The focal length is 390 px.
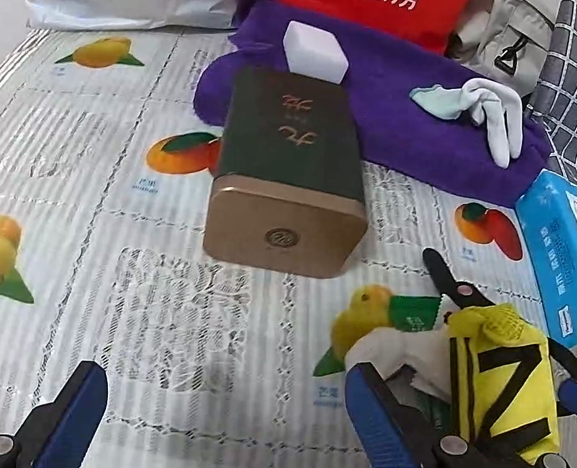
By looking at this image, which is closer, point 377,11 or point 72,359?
point 72,359

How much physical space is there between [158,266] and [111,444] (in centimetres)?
10.1

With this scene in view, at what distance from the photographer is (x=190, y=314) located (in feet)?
0.645

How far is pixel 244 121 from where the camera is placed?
0.204m

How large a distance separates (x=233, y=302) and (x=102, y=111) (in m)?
0.189

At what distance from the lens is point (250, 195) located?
0.579 feet

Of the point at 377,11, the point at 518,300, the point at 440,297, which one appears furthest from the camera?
the point at 377,11

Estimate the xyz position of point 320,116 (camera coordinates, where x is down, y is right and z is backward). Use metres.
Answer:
(-0.070, 0.021, -0.223)

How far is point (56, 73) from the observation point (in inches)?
11.21

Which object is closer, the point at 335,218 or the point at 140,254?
the point at 335,218

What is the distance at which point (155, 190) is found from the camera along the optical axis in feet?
0.778

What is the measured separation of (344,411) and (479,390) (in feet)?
0.246

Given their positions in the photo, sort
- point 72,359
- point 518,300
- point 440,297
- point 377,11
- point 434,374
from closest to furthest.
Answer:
point 72,359
point 434,374
point 440,297
point 518,300
point 377,11

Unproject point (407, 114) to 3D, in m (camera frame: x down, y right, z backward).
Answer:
(-0.121, 0.123, -0.365)

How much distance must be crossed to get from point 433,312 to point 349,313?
61 millimetres

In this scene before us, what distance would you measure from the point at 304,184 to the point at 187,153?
11.5 cm

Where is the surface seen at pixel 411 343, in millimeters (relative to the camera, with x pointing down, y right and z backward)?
(58, 68, -197)

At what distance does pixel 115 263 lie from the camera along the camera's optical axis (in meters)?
0.201

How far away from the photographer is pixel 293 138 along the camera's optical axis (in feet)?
0.668

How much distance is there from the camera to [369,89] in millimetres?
373

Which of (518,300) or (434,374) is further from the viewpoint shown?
(518,300)

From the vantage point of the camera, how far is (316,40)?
342 millimetres

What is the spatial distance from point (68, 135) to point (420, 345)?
27.5cm
